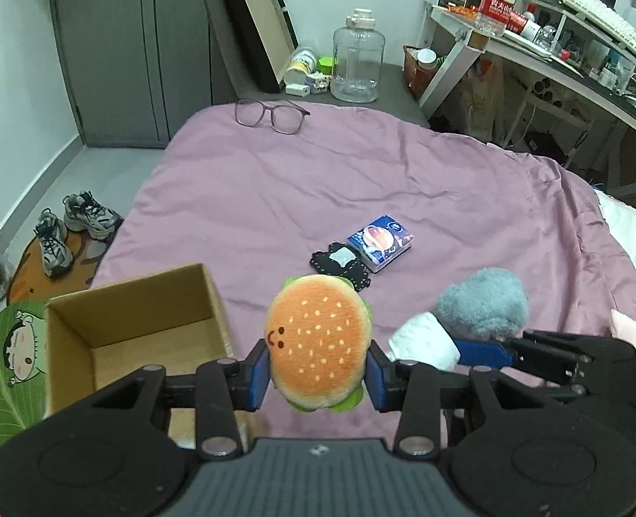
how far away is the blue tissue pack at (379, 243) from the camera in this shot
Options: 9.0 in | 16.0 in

16.0 in

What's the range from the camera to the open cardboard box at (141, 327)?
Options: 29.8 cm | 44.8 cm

29.8 cm

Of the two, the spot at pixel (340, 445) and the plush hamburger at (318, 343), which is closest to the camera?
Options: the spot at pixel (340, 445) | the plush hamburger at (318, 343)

the spot at pixel (340, 445)

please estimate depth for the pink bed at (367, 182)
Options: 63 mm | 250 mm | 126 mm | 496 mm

496 mm

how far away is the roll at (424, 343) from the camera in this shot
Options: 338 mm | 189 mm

189 mm

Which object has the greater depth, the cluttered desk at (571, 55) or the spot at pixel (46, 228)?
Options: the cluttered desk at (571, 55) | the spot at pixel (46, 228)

the spot at pixel (46, 228)

